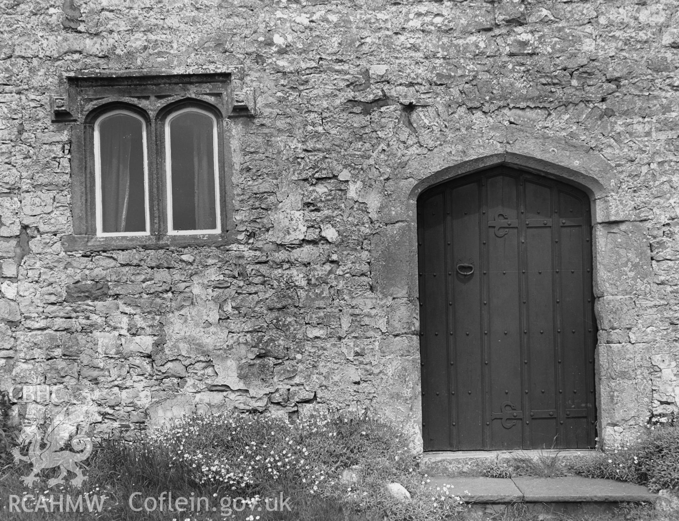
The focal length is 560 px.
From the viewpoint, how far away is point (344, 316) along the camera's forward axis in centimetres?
441

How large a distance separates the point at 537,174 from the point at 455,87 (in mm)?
983

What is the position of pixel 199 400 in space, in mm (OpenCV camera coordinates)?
(-1111, 1109, 4434)

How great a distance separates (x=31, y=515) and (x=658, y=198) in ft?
16.2

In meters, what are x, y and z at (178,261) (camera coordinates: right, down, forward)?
(-1.29, 0.01, 4.47)

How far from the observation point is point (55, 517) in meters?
3.50

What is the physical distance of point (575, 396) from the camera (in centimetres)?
457

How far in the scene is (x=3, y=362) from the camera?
14.7 ft

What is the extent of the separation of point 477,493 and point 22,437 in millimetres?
3499

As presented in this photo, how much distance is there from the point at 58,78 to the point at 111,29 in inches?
23.0

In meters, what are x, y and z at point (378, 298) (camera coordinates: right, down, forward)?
(0.31, 0.29, 4.39)

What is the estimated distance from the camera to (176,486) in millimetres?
3838

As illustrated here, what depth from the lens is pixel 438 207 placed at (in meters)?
4.64

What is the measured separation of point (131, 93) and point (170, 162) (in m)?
0.62

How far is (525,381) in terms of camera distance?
4.57m

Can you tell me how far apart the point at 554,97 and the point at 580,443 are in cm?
278

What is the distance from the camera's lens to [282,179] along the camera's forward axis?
448 centimetres

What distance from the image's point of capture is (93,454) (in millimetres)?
4254
